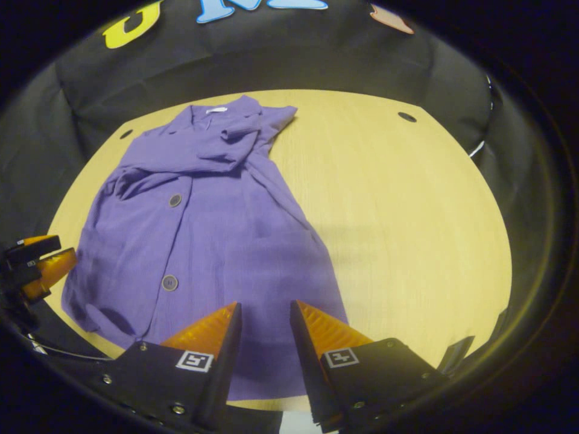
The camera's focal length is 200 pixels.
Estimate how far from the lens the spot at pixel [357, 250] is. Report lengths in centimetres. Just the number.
20
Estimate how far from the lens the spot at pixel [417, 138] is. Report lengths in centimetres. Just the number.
33
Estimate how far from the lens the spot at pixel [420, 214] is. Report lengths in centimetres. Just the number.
22
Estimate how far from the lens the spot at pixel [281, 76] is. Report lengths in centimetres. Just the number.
44
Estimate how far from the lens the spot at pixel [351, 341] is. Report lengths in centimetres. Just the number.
8
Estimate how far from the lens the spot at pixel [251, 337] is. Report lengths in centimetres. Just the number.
14
